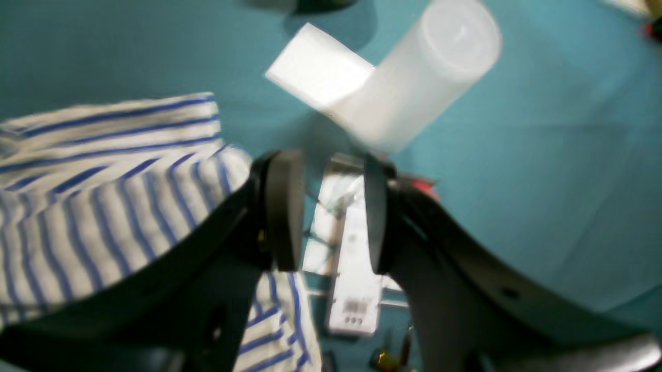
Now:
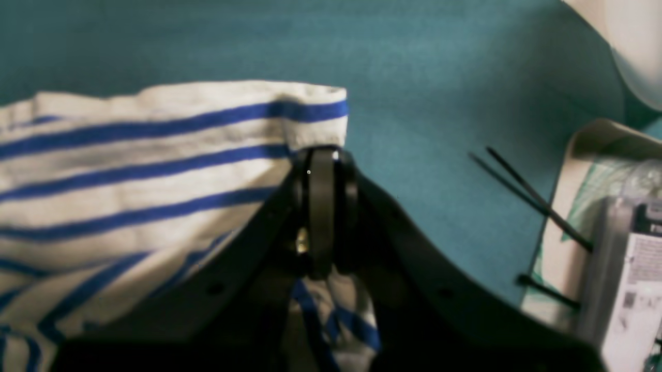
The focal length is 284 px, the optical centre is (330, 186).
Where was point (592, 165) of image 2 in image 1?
[340, 177]
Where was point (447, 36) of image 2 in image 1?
[265, 122]
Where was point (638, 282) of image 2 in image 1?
[353, 229]
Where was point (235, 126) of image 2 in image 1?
[165, 150]
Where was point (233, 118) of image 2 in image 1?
[165, 147]
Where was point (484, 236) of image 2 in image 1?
hidden
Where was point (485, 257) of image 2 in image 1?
hidden
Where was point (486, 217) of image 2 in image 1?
hidden
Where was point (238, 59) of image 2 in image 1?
[171, 125]
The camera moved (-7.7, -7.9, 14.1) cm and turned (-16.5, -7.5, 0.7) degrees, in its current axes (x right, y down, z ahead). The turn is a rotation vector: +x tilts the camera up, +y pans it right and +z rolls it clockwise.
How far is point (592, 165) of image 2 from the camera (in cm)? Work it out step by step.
Same point in image 1: (340, 177)
Lens distortion: small
Corrected for the turn = (340, 177) rotated by (16.5, 7.5, -0.7) degrees = (379, 91)
Disparity in x = 379 - 592 = -213 px
Pixels from centre = 379 - 330 = 49 px
Depth = (focal length * move right - pixels from centre * move ahead) / disparity = (284 * (-7.7) - 49 * 14.1) / (-213) = (-2186.8 - 690.9) / (-213) = -2877.7 / (-213) = 13.5 cm
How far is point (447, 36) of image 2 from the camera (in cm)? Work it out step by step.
Same point in image 1: (265, 122)
Lens distortion: small
Corrected for the turn = (265, 122) rotated by (16.5, 7.5, -0.7) degrees = (297, 31)
Disparity in x = 297 - 447 = -150 px
Pixels from centre = 297 - 330 = -33 px
Depth = (focal length * move right - pixels from centre * move ahead) / disparity = (284 * (-7.7) - (-33) * 14.1) / (-150) = (-2186.8 - (-465.3)) / (-150) = -1721.5 / (-150) = 11.5 cm
